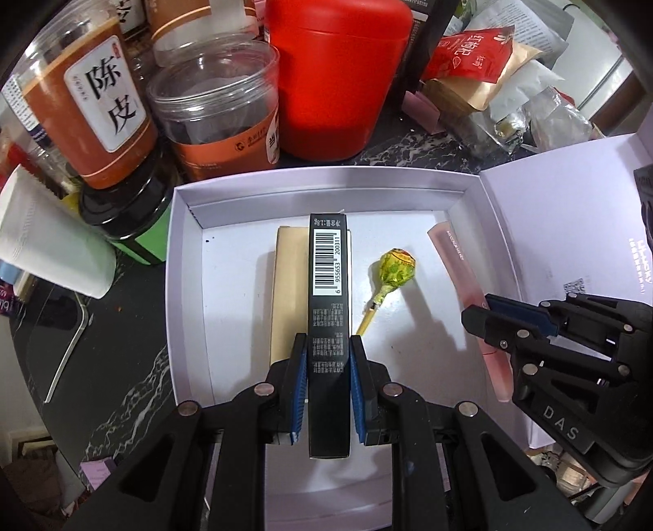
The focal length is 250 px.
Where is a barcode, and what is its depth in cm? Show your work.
Location: (327, 264)
Edges: (327, 229), (327, 295)
Span in the image = 295 - 229 = 66 px
True span ≈ 2.9 cm
Depth = focal length · true span / span in the image = 250 · 2.9 / 66 = 11.0 cm
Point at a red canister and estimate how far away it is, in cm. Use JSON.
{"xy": [345, 96], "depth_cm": 13.9}
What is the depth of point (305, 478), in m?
0.137
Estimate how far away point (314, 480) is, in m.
0.137
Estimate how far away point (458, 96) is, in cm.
18.1
